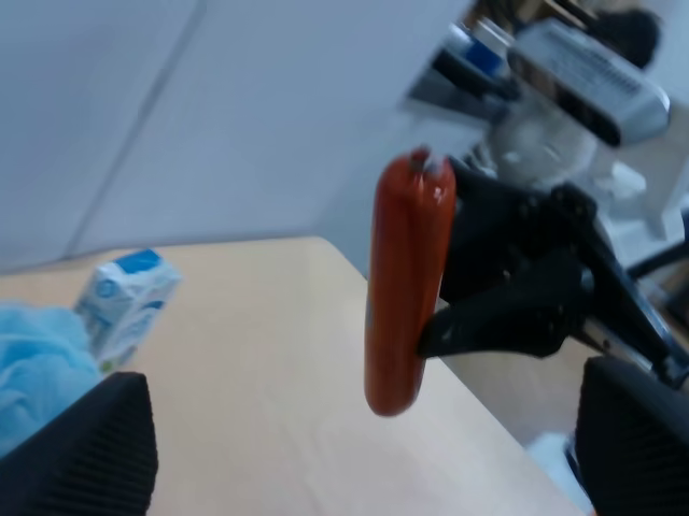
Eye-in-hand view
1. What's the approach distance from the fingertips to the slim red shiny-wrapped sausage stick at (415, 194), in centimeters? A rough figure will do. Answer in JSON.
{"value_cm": 8}
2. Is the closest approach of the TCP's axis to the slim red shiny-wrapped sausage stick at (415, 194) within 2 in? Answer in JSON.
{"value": true}
